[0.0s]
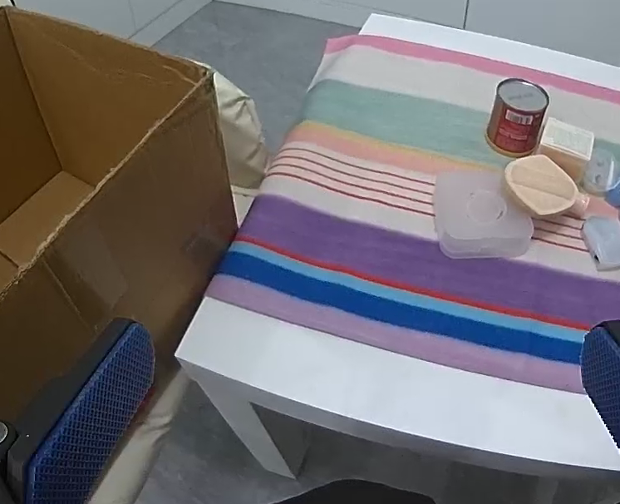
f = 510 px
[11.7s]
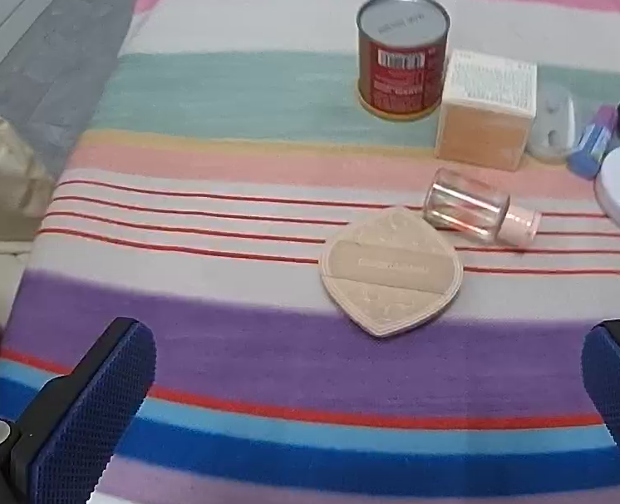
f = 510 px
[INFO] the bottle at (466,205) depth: 25.5 centimeters.
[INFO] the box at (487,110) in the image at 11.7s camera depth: 24.8 centimeters.
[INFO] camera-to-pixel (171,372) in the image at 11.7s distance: 25.0 centimeters.
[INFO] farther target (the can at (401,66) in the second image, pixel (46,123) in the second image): Pixel (46,123) in the second image.
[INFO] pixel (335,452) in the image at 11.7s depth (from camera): 22.4 centimeters.
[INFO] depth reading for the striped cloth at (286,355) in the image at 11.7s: 24.9 centimeters.
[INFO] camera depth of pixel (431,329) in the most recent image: 24.7 centimeters.
